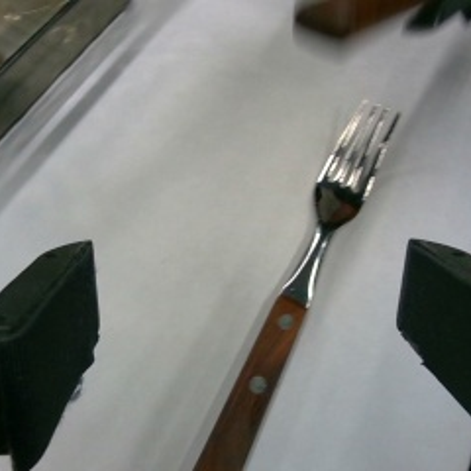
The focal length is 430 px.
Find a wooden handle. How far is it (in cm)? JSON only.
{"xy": [263, 371], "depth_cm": 16.2}
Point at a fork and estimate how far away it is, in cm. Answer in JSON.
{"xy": [350, 169], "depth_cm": 21.2}
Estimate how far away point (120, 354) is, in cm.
17.0
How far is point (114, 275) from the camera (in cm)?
18.3
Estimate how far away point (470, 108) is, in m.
0.233
